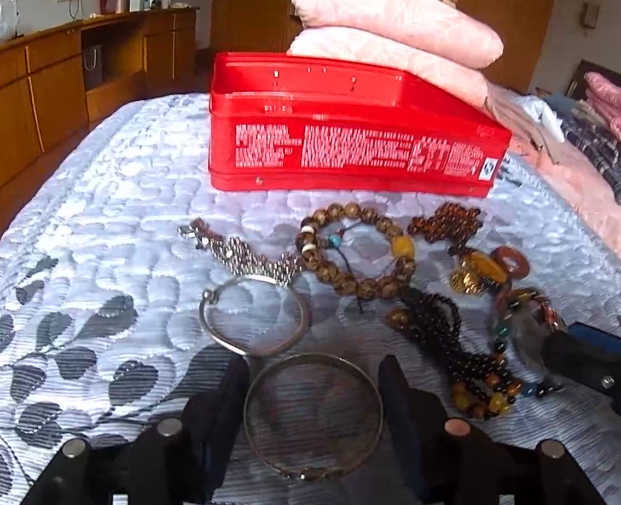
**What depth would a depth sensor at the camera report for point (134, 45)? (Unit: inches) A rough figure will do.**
67 inches

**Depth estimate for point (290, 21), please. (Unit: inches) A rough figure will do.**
124 inches

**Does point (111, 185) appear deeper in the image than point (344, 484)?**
yes

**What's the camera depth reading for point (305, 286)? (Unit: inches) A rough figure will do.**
7 inches

